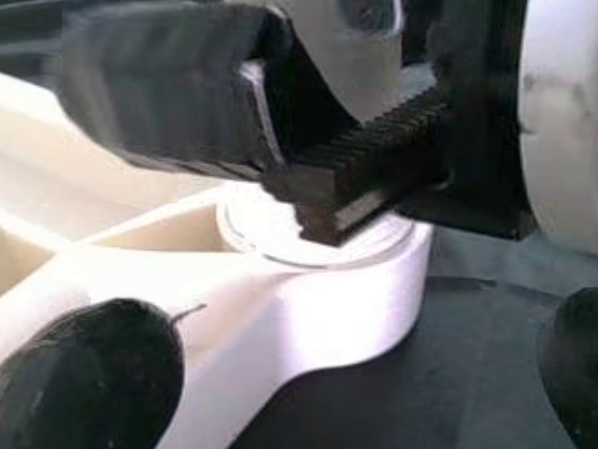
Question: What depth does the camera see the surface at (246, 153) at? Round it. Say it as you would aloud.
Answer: nine centimetres

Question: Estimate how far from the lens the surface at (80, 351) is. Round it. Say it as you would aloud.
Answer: eight centimetres

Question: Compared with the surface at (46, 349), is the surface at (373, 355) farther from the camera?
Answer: yes

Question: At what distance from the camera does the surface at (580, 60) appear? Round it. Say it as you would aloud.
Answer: eight centimetres

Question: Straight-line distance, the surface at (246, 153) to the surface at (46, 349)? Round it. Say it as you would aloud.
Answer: three centimetres

